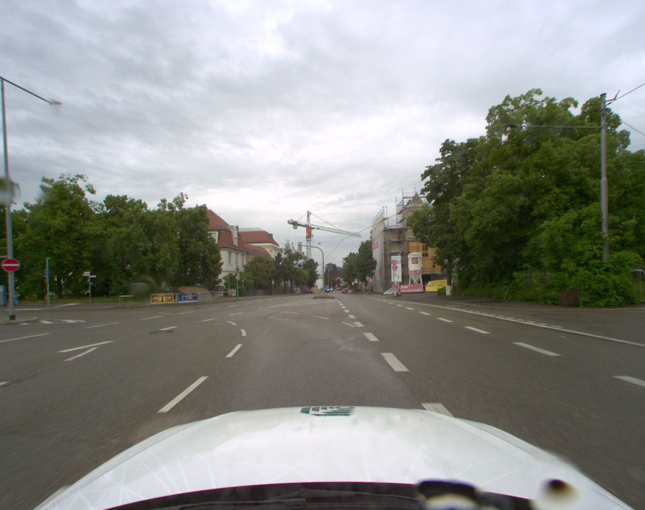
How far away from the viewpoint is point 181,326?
12024mm

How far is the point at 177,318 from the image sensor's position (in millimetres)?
15112

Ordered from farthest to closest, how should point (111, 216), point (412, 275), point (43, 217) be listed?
point (412, 275), point (111, 216), point (43, 217)

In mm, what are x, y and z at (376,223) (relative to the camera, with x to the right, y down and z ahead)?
(10888, -6077, 67231)

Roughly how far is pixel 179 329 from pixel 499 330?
10543mm

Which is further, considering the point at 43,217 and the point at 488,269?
the point at 43,217

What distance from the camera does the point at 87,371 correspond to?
5851 mm

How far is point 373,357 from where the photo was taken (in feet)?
21.3

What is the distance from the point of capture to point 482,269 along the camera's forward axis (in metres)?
28.0

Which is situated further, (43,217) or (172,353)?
(43,217)

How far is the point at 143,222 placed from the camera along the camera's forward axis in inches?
1348

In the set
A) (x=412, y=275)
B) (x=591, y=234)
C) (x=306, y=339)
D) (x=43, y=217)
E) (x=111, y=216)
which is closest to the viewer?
(x=306, y=339)

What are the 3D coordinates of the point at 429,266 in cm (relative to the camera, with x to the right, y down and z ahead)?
(1877, 219, 5796)

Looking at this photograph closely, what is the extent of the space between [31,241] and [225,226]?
1378 inches

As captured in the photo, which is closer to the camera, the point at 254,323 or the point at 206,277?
the point at 254,323

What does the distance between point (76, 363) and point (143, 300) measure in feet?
96.4

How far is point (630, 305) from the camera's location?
1626cm

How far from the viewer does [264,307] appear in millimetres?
21454

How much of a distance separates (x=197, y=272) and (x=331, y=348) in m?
38.7

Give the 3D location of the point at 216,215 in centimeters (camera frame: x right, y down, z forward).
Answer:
(-2168, -789, 6851)

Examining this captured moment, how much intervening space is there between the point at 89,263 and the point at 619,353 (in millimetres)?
39921

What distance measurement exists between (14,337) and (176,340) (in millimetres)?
5813

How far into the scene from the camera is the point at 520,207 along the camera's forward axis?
25.4m
